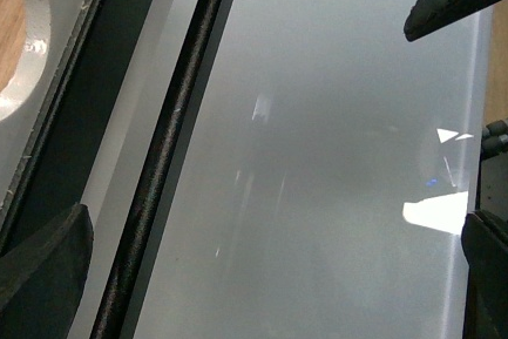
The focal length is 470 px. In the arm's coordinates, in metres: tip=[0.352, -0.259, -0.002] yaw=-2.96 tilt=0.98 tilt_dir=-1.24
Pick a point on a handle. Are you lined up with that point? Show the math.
Handle: at (187, 96)
Spot straight below the gripper: (311, 299)
Gap right in the image ≈ -0.022 m
Gap up in the image ≈ 0.036 m
Image right, in the arm's axes = (cos(yaw), sin(yaw)) = (cos(-2.96), sin(-2.96)) = (-0.984, -0.181)
Image up, in the arm's axes = (-sin(yaw), cos(yaw)) = (0.181, -0.984)
Move = gap right × image right + gap up × image up = -0.022 × (-0.984, -0.181) + 0.036 × (0.181, -0.984) = (0.028, -0.031) m
New position = tip + move = (0.352, -0.259) + (0.028, -0.031) = (0.380, -0.290) m
Distance to move = √(0.028² + (-0.031)²) = 0.042 m
Lined up (within 0.02 m)? 0.042 ≥ 0.02, so no
